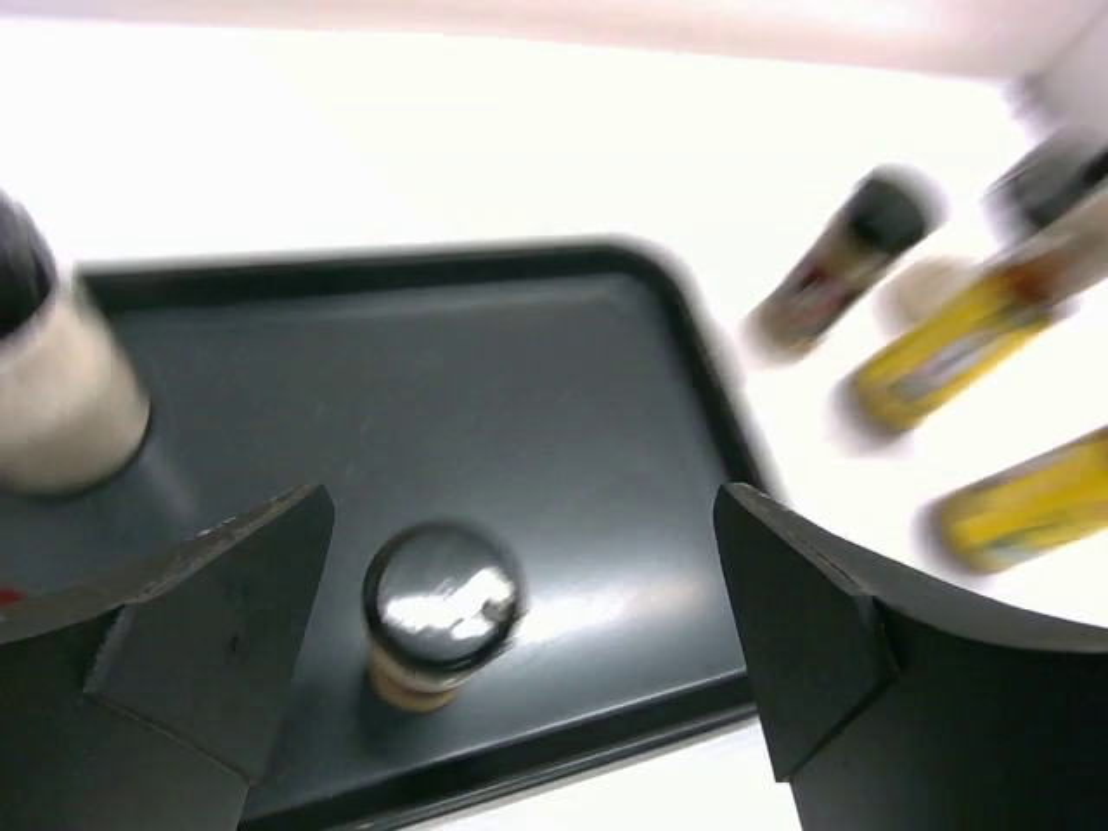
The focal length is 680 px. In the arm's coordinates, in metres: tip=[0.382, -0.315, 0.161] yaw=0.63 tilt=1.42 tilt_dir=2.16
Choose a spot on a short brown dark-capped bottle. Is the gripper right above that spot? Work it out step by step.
Short brown dark-capped bottle: at (442, 610)
Where the gripper would land: (486, 562)
Error right in the image: about -0.010 m
Error up in the image: about -0.014 m
Image right, in the arm's axes = (cos(yaw), sin(yaw)) = (cos(0.63), sin(0.63)) = (0.808, 0.589)
Image up, in the arm's axes = (-sin(yaw), cos(yaw)) = (-0.589, 0.808)
Move = error right * image right + error up * image up = -0.010 * (0.808, 0.589) + (-0.014) * (-0.589, 0.808) = (0.000, -0.017) m
Goal = tip + move = (0.382, -0.315) + (0.000, -0.017) = (0.382, -0.332) m
Distance to move = sqrt(0.000^2 + (-0.017)^2) = 0.017 m
Lined up (within 0.02 m)? 0.017 < 0.02, so yes
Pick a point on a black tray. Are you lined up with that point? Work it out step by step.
Black tray: at (572, 381)
Where the gripper would land: (486, 562)
Error right in the image: about 0.055 m
Error up in the image: about 0.130 m
Image right, in the arm's axes = (cos(yaw), sin(yaw)) = (cos(0.63), sin(0.63)) = (0.808, 0.589)
Image up, in the arm's axes = (-sin(yaw), cos(yaw)) = (-0.589, 0.808)
Move = error right * image right + error up * image up = 0.055 * (0.808, 0.589) + 0.130 * (-0.589, 0.808) = (-0.032, 0.137) m
Goal = tip + move = (0.382, -0.315) + (-0.032, 0.137) = (0.350, -0.178) m
Distance to move = sqrt((-0.032)^2 + 0.137^2) = 0.141 m
Lined up (within 0.02 m)? 0.141 >= 0.02, so no
